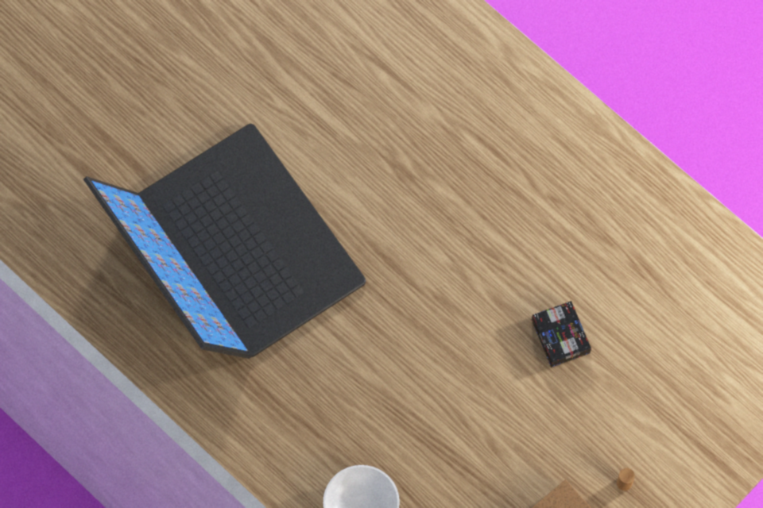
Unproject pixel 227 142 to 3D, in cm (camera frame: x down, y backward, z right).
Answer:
(-18.9, -473.1, -26.0)

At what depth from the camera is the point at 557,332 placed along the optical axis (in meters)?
4.604

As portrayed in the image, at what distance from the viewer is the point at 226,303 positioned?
4.636m

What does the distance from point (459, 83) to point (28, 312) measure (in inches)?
39.30

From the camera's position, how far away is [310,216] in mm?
4688

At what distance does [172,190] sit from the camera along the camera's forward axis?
4.702 metres

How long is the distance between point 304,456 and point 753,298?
79.5 centimetres

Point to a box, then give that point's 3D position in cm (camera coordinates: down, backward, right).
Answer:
(561, 333), at (13.2, -460.4, 29.7)

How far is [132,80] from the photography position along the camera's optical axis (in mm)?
4781

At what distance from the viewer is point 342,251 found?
15.315 ft

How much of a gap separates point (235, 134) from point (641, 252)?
2.343ft

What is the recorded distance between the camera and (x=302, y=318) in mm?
4628

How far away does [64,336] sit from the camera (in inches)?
159.93

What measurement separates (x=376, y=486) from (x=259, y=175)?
57.3 cm

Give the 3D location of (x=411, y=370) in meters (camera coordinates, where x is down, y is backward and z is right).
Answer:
(0.192, -4.612, 0.049)
